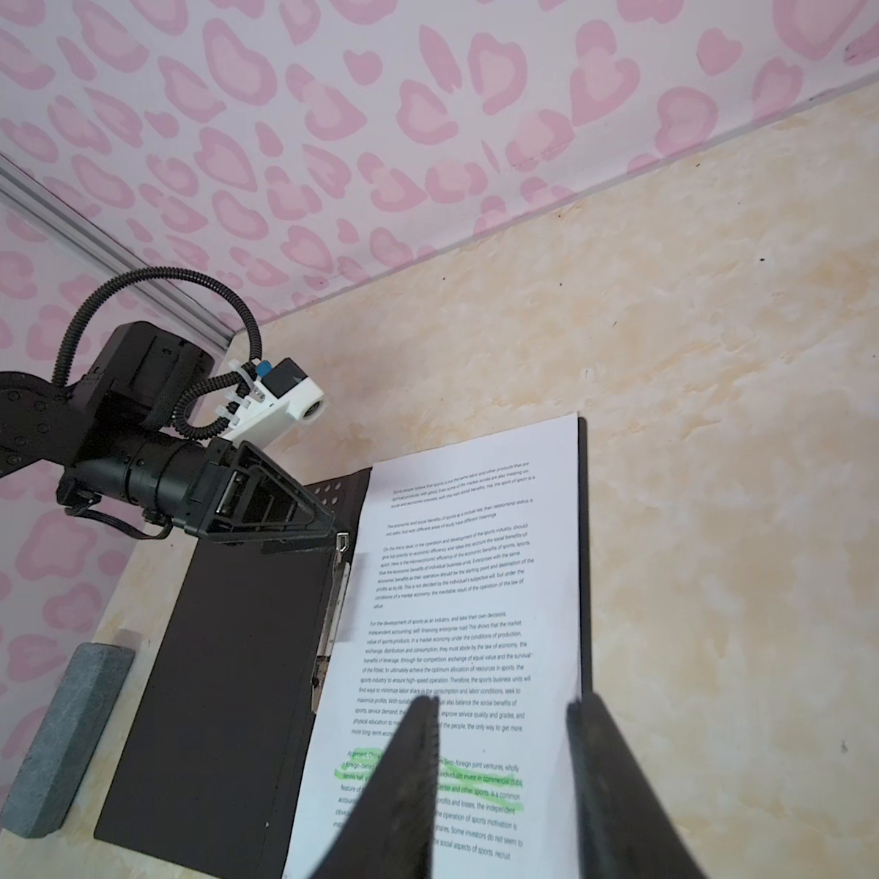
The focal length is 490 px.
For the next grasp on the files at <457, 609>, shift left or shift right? It's left for the files at <457, 609>.
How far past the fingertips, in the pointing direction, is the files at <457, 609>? Roughly 8.3 inches.
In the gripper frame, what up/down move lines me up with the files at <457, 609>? Shift 7.1 inches down.
